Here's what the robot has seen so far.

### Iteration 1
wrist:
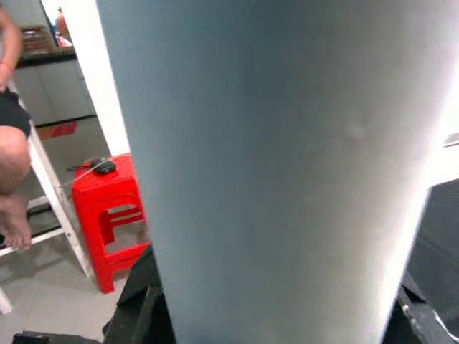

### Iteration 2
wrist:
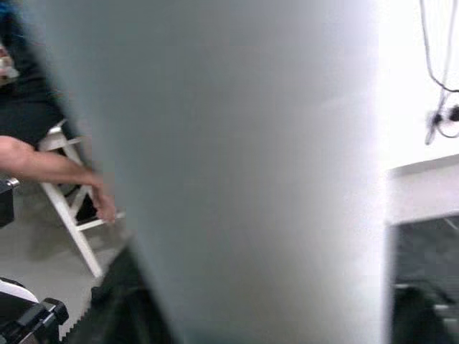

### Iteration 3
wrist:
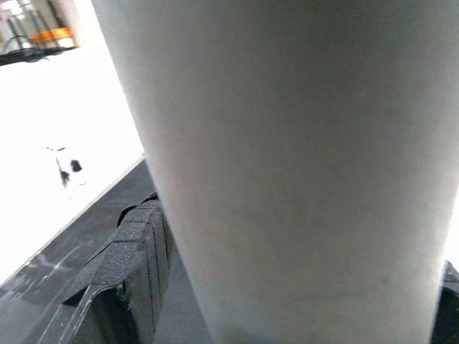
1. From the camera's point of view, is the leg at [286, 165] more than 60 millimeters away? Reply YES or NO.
NO
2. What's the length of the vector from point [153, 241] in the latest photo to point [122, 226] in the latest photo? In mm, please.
10 millimeters
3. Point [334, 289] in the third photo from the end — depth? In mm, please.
55 millimeters
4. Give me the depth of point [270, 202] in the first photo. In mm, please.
46 millimeters
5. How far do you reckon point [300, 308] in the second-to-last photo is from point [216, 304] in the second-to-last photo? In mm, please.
17 millimeters
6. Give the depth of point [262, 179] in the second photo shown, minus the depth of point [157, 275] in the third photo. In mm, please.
-26 millimeters
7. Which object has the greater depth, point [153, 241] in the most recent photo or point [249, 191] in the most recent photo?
point [153, 241] in the most recent photo
